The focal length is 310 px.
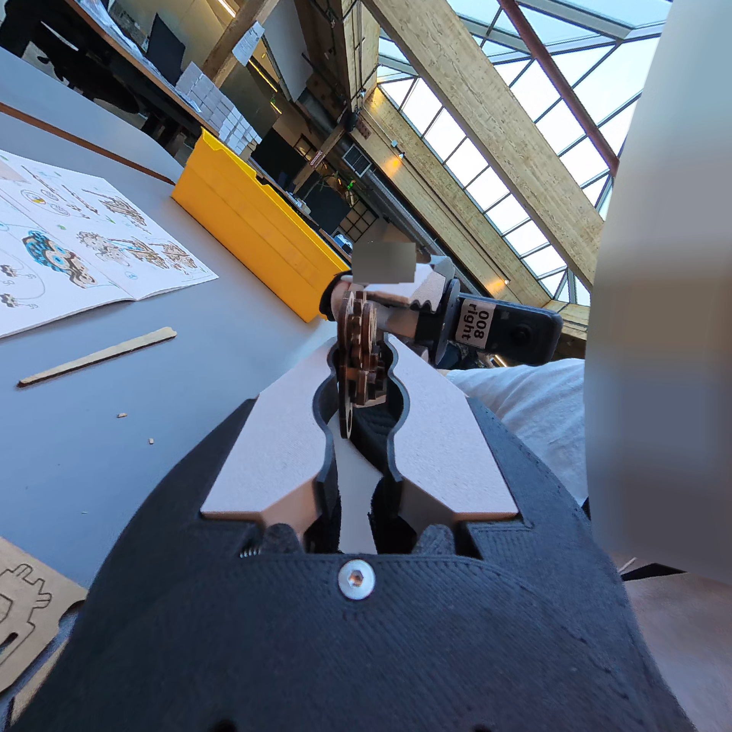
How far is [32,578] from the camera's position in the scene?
9.1cm

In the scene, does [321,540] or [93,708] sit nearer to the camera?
[93,708]

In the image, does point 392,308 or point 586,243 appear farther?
point 586,243

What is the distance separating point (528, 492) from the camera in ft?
0.221

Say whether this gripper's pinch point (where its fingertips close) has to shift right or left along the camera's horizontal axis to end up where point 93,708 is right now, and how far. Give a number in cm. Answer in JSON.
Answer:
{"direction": "left", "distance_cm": 3.4}

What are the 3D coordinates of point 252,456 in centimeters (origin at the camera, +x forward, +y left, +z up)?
(7.6, 2.8, -2.2)

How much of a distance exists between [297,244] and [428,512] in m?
0.456

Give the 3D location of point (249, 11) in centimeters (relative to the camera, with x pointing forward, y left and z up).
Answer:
(334.5, 126.5, 386.0)

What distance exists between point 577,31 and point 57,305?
22.856ft

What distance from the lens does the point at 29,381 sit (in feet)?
0.423

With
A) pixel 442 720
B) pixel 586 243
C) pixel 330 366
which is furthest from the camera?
pixel 586 243

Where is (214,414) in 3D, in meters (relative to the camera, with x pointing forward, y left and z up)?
(0.201, 0.099, -0.032)

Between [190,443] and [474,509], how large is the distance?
0.160 m

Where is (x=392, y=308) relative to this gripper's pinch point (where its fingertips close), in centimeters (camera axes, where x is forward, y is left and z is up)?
(8.2, -2.1, 3.0)

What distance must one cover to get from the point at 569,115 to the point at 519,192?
1.654 meters

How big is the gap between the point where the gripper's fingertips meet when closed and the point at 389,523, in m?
0.159

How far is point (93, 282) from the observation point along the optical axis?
19.2 centimetres

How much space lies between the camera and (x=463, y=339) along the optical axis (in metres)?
0.278

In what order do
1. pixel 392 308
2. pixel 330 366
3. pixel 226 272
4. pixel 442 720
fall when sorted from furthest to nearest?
1. pixel 226 272
2. pixel 392 308
3. pixel 330 366
4. pixel 442 720

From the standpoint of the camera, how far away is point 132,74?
5.582 ft

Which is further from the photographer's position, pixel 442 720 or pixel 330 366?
pixel 330 366

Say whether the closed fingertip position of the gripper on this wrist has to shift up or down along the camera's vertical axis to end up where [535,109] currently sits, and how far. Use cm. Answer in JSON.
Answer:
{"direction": "up", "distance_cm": 377.0}

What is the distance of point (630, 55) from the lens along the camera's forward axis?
4.213 m

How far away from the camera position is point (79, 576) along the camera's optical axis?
0.332 ft

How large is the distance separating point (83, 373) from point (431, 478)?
0.176m

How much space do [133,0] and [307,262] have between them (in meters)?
5.942

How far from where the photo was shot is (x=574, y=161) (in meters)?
4.752
